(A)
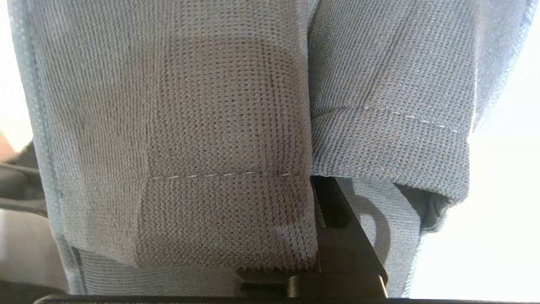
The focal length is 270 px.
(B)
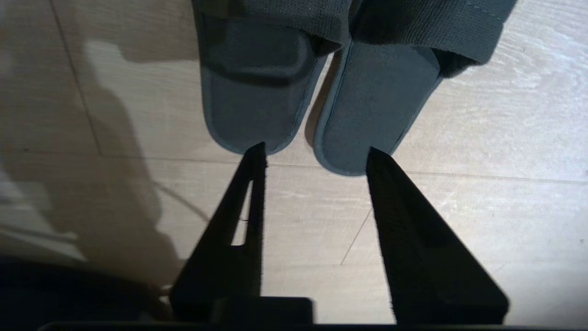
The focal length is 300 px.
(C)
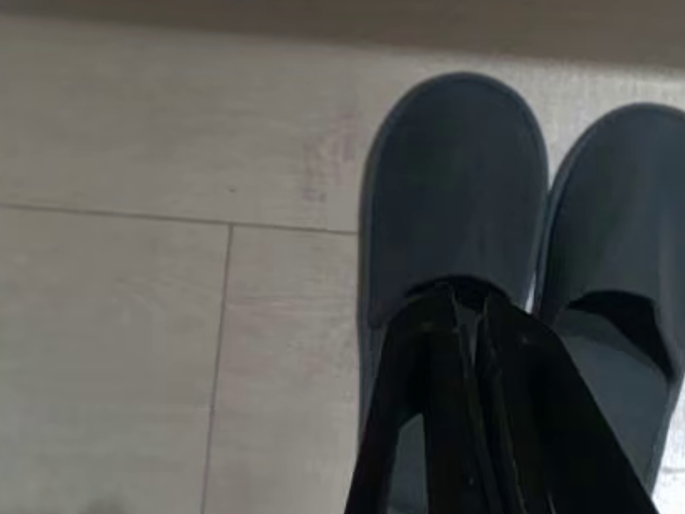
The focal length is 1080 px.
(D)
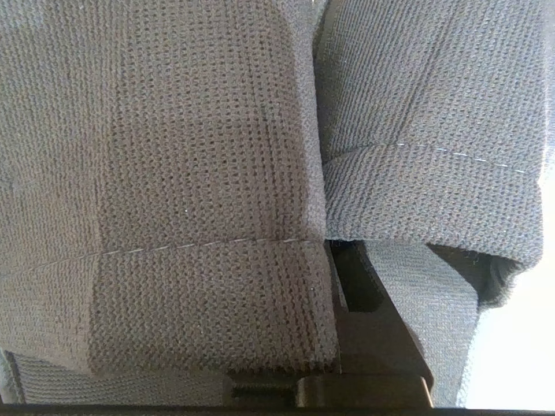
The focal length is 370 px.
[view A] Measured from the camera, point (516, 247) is 0.553 m away.
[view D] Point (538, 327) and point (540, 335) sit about 0.014 m from each other.
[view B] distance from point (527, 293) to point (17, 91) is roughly 0.952 m
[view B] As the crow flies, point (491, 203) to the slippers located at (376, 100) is 0.278 m.
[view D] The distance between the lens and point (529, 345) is 0.612 m.
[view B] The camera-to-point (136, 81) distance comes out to 0.215 m.
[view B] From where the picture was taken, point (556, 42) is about 0.240 m away.
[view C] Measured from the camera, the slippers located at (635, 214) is 0.621 m away.
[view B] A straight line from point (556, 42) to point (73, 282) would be 0.592 m long.
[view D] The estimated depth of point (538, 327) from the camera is 0.606 m.
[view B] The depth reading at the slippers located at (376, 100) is 0.235 m.
